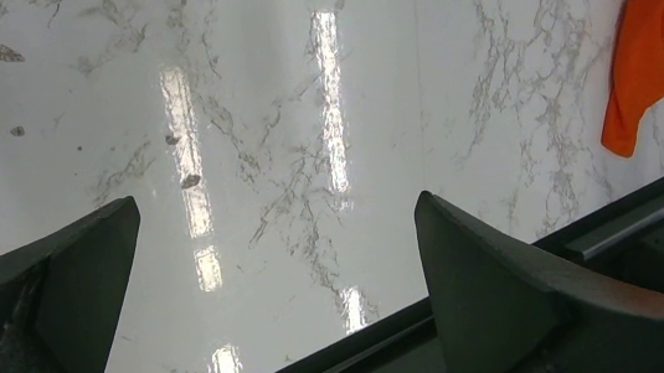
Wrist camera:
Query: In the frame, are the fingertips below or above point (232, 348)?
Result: above
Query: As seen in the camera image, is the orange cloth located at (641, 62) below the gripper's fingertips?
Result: no
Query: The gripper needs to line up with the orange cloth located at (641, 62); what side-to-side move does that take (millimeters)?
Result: 325 right
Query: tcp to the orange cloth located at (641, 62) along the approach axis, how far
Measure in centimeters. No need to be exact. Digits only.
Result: 25
